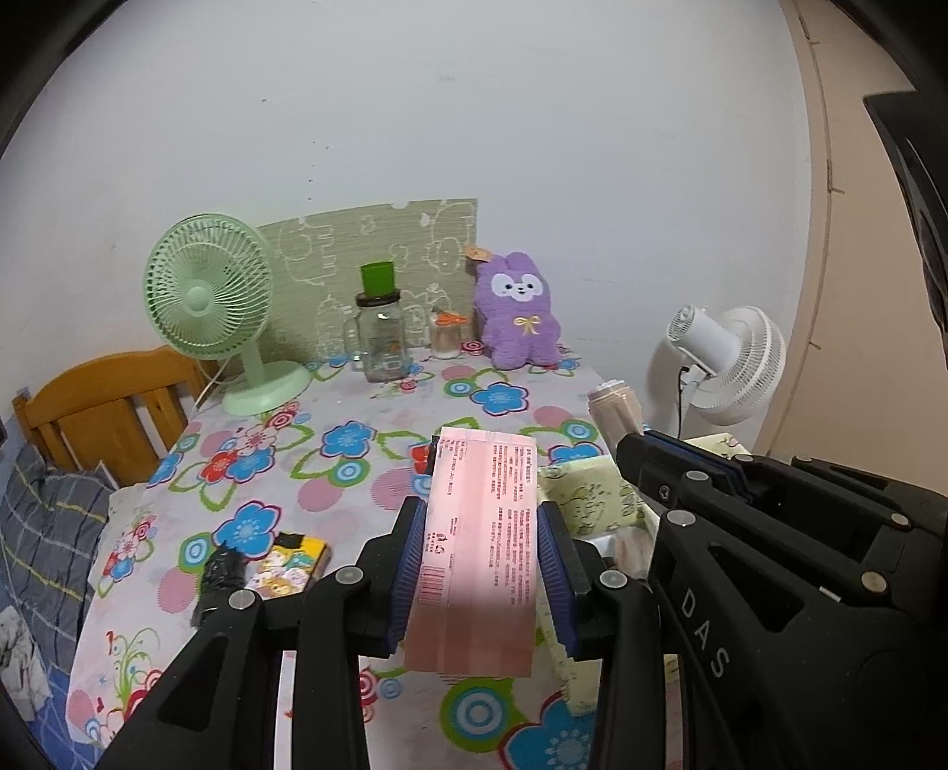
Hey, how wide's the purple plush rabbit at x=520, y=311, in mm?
around 138mm

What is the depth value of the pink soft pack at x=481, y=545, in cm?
around 11.2cm

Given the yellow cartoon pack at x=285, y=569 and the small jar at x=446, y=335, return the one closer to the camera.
the yellow cartoon pack

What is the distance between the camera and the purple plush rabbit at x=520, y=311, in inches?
around 23.0in

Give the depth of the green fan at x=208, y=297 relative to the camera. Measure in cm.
around 36.1cm

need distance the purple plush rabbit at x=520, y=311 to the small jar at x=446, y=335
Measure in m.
around 0.136m

